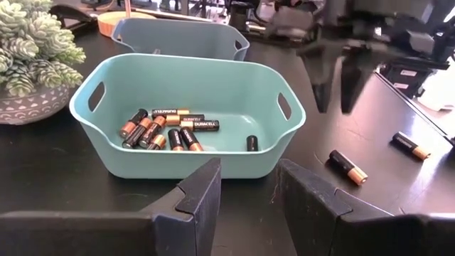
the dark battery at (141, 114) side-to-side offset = Left: 13cm
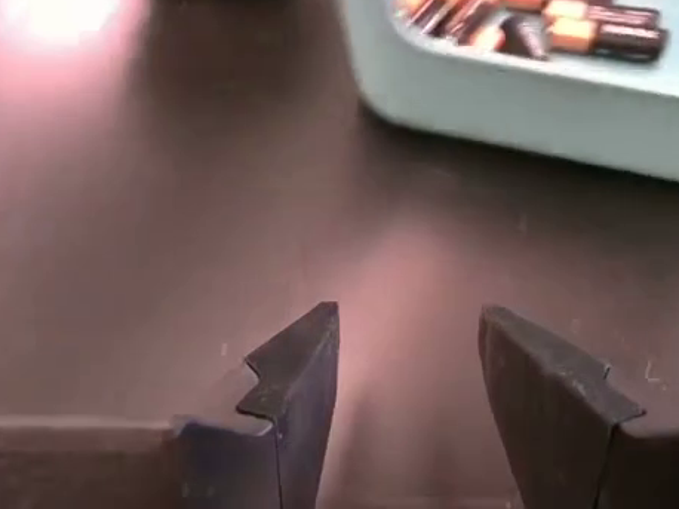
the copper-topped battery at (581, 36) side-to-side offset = Right: 8cm
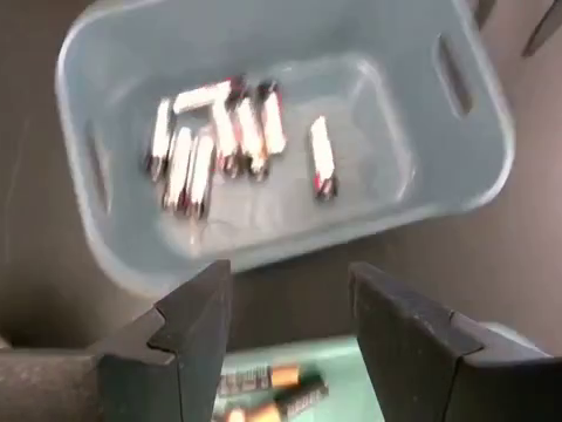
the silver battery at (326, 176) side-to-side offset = Right: 3cm
